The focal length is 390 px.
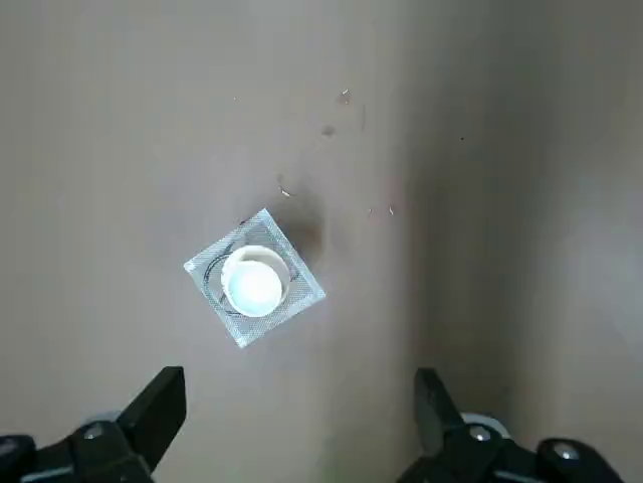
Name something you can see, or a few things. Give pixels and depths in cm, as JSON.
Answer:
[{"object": "small white crucible", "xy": [253, 281], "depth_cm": 44.8}]

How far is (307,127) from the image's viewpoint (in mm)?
562

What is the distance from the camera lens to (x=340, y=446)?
646 mm

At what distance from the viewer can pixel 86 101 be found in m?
0.569

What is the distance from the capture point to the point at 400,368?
61.8cm

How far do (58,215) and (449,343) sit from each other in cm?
63.9

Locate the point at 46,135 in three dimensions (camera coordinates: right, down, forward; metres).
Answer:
(-0.415, -0.168, 0.580)

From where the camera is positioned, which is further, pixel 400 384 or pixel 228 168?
pixel 400 384

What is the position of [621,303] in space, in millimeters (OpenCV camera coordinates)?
(451, 85, 584)

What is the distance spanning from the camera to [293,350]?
2.037ft

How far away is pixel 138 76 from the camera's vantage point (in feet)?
1.839

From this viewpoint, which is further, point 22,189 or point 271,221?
point 22,189

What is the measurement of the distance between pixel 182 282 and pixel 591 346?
0.643 meters

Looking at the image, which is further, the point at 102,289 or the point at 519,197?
the point at 102,289

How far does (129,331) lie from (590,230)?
72.7 cm

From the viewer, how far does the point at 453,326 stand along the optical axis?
0.602 m

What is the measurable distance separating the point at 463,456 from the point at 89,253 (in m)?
0.657

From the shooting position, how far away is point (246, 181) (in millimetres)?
579
